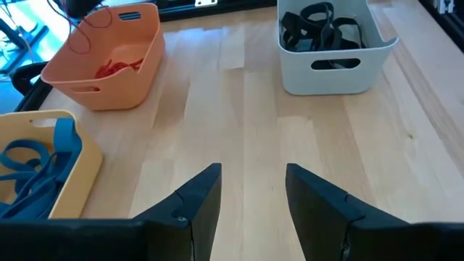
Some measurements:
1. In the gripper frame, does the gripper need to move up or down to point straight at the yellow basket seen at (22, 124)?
down
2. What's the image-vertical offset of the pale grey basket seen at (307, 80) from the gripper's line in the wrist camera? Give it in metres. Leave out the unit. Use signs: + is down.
-0.013
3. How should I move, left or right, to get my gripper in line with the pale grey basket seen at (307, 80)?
right
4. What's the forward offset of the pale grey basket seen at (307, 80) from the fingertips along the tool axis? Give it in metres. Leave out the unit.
0.228
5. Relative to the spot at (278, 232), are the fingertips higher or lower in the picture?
higher
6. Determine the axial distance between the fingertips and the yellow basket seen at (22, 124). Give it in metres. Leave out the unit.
0.201
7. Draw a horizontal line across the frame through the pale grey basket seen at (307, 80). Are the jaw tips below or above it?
below
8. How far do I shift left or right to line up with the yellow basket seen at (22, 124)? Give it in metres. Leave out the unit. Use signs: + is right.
-0.297
